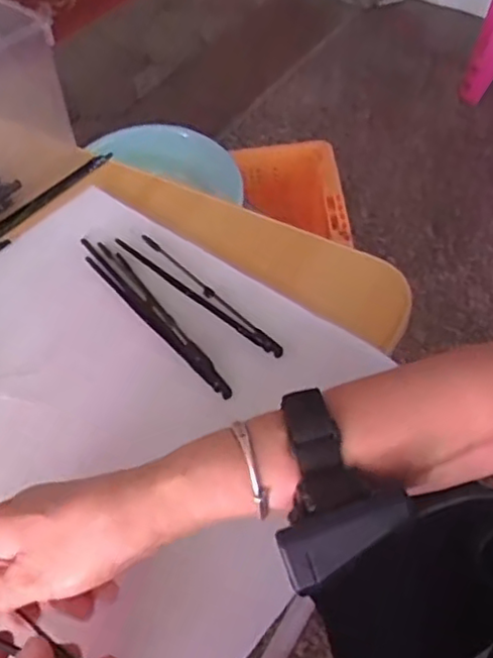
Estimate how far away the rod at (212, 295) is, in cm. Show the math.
Endpoints: (142, 235), (281, 355)
Real span ~ 14.6 cm
Span in pixels = sqrt((281 - 142)**2 + (355 - 235)**2) = 184 px
Focal length ~ 660 px
Depth = focal length * real span / span in pixels = 660 * 14.6 / 184 = 52.4 cm
